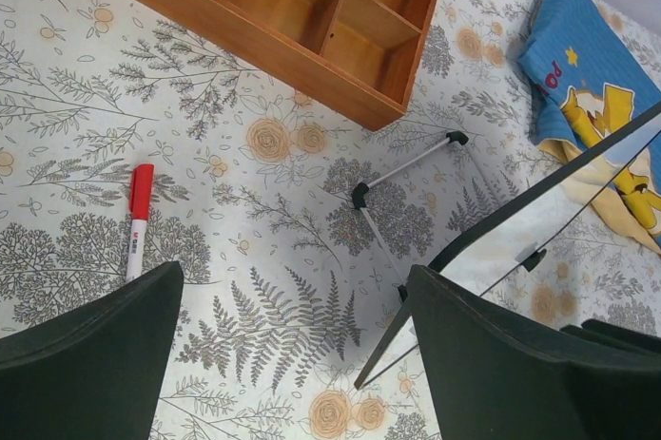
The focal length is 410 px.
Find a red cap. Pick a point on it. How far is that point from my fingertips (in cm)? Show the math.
Where the fingertips would meet: pixel (296, 271), depth ~ 14.9 cm
Red cap: pixel (145, 170), depth ~ 29.4 cm
Forward = object depth - fingertip depth = 29.4 - 14.9 = 14.5 cm
Right of the fingertips ~ -11.1 cm
Down from the fingertips ~ -5.5 cm
Total distance = sqrt(forward**2 + right**2 + down**2) = sqrt(14.5**2 + (-11.1)**2 + (-5.5)**2) = 19.1 cm
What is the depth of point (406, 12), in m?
0.414
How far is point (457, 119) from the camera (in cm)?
44.7
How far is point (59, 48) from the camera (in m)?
0.292
